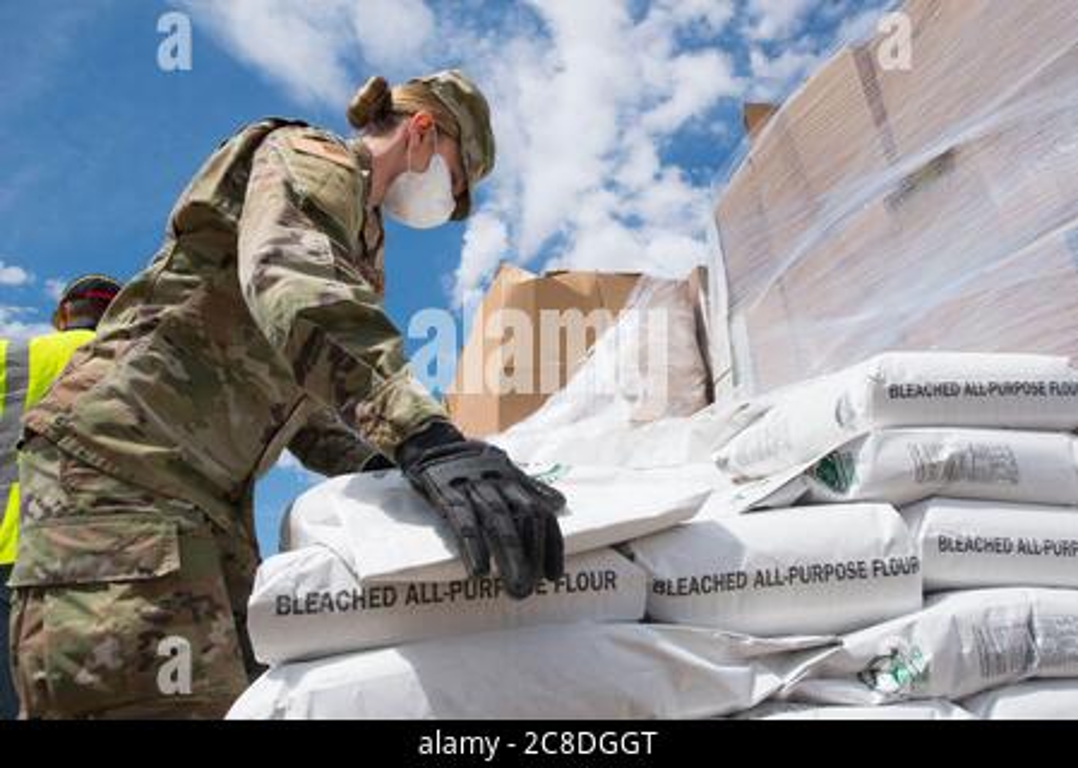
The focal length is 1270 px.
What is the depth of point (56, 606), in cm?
149.8
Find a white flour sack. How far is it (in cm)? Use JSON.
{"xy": [541, 678], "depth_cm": 136.3}
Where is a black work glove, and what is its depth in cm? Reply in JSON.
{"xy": [488, 507], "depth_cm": 123.1}
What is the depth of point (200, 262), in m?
1.653
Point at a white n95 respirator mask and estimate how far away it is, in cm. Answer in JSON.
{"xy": [421, 195], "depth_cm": 193.7}
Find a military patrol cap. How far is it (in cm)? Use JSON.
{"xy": [469, 126], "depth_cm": 196.8}
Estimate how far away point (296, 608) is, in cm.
135.5
